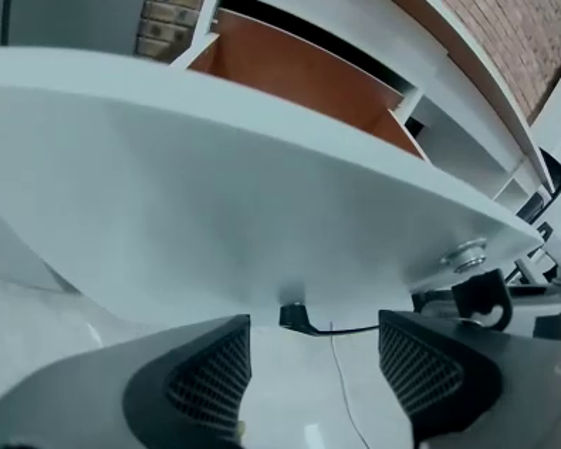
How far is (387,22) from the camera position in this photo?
7.21 inches

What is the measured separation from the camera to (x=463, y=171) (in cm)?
58.4

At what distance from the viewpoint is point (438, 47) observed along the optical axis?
200 millimetres

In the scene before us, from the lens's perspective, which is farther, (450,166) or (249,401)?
(450,166)

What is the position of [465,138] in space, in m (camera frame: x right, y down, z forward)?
(0.663, -0.314, 0.573)

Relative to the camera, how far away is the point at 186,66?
0.139 m

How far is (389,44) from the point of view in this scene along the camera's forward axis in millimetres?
205

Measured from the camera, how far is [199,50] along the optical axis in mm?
164

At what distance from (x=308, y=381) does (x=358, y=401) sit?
0.526 feet

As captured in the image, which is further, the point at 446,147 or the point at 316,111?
the point at 446,147

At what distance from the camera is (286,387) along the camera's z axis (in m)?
0.482

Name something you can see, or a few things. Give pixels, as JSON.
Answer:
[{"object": "small black fitting", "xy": [298, 316]}]

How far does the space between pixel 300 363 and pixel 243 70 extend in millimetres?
657

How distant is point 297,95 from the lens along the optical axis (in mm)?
280

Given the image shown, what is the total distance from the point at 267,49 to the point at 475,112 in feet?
1.331

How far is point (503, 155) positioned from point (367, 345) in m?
0.701

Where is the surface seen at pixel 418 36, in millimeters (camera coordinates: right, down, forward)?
(176, -256, 192)

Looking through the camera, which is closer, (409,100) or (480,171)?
(409,100)
